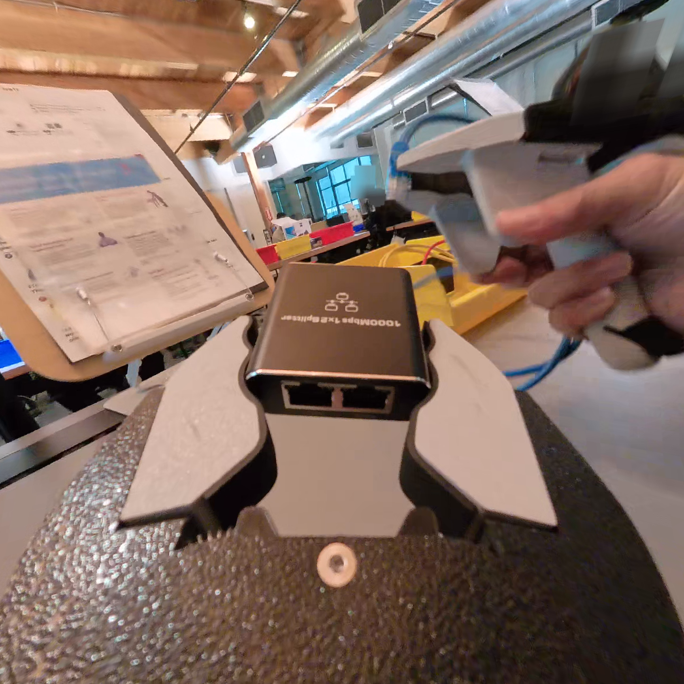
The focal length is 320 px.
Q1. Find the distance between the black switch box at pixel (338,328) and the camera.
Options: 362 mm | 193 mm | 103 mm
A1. 103 mm

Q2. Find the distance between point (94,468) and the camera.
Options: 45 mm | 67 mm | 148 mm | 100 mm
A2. 67 mm

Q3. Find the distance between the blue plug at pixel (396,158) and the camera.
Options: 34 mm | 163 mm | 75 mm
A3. 163 mm

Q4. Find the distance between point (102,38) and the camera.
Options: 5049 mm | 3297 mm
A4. 3297 mm

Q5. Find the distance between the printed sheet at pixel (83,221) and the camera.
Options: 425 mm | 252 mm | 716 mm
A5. 425 mm

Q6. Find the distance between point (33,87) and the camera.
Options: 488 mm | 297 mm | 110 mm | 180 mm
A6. 488 mm

